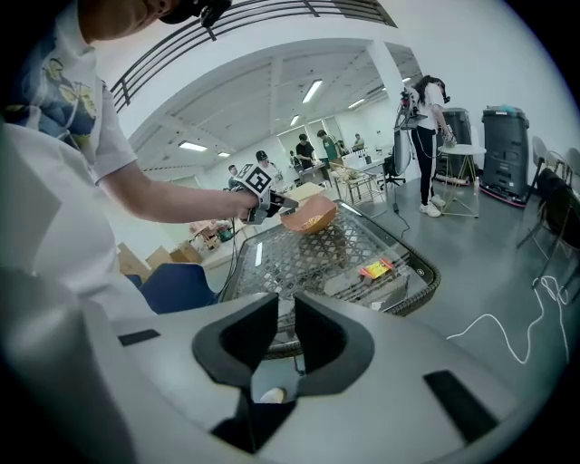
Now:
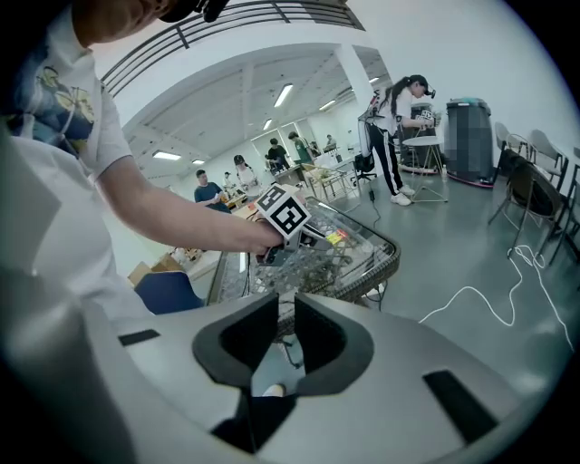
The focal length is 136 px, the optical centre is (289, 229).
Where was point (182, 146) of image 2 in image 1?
[208, 138]
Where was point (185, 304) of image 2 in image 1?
[197, 296]
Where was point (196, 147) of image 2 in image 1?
[222, 139]
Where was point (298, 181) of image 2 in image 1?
[322, 180]
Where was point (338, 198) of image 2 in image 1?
[364, 202]
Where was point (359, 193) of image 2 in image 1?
[386, 198]
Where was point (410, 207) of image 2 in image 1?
[440, 220]
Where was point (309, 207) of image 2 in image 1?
[337, 211]
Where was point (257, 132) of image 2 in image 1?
[284, 128]
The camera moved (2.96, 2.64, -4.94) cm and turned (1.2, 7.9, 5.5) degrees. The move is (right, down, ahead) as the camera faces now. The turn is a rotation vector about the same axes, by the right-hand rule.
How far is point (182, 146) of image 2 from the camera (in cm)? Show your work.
In image 1: (208, 138)
Lens distortion: too large to triangulate
Estimated depth: about 300.6 cm
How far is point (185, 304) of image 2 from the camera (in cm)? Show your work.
In image 1: (197, 296)
Lens distortion: too large to triangulate
Estimated depth: about 67.4 cm
